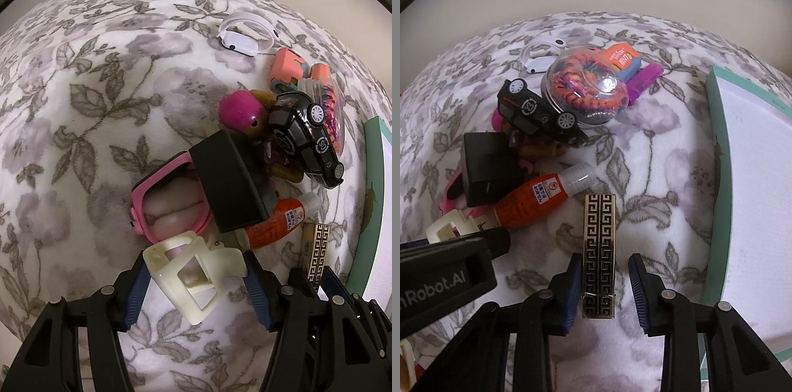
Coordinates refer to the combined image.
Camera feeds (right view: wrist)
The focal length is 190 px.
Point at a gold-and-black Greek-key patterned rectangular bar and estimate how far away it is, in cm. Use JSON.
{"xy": [600, 254], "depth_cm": 11.3}
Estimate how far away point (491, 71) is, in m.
0.194
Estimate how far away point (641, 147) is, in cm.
14.6
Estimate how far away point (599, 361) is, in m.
0.105
